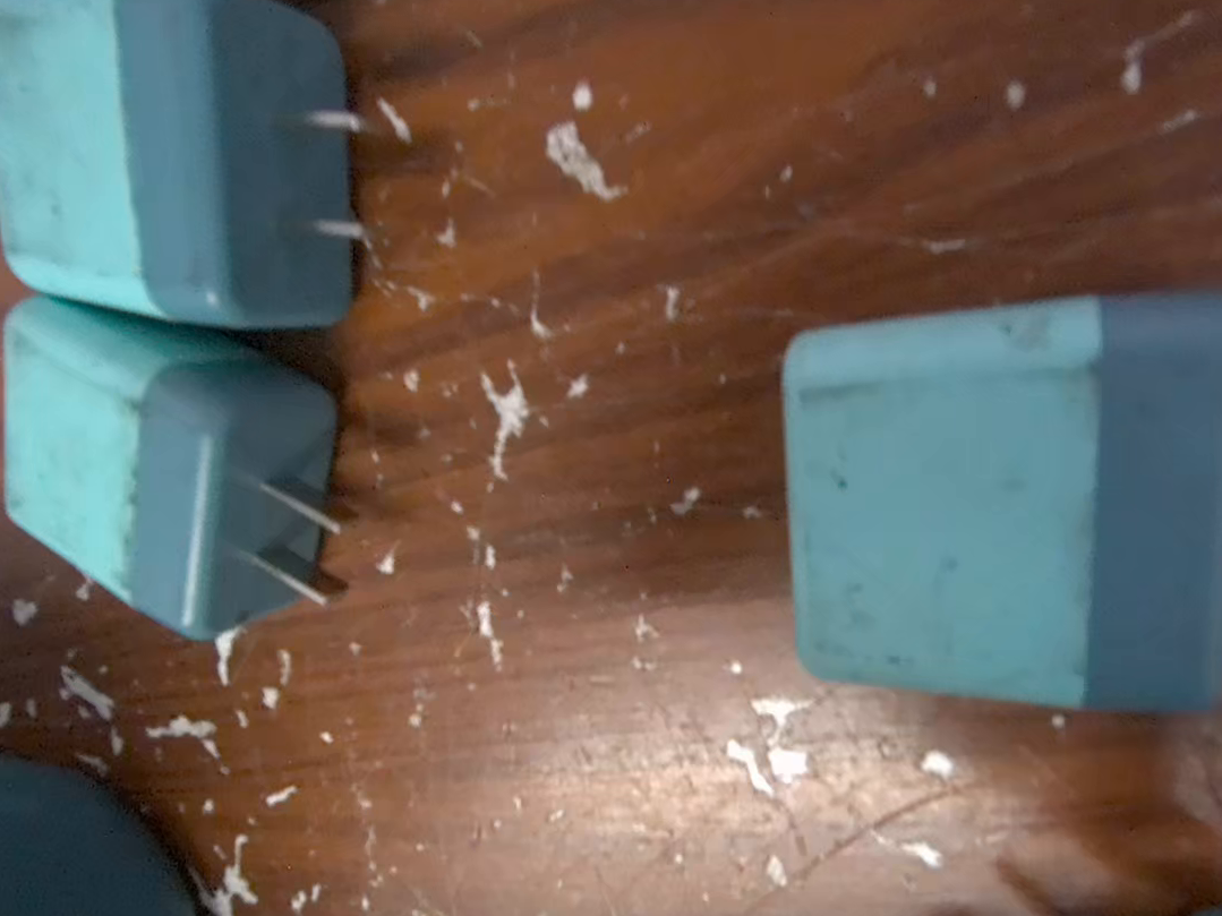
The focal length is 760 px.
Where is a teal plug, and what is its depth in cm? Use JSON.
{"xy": [165, 436], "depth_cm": 11.7}
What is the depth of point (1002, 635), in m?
0.086
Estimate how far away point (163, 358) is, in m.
0.119
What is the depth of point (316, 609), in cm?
15.4
